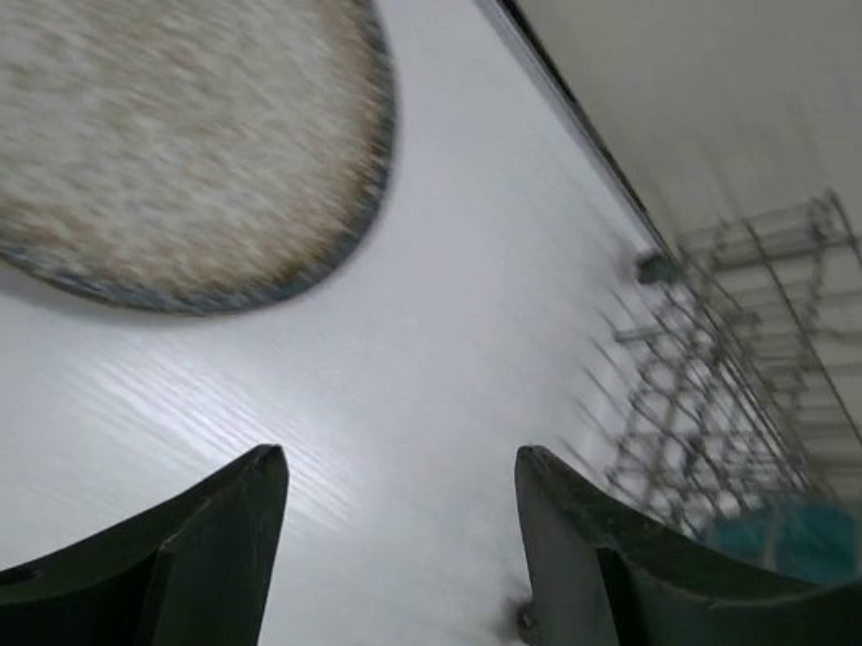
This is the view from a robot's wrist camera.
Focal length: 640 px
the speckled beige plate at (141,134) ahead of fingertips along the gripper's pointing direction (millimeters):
190
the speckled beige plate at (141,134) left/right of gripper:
left
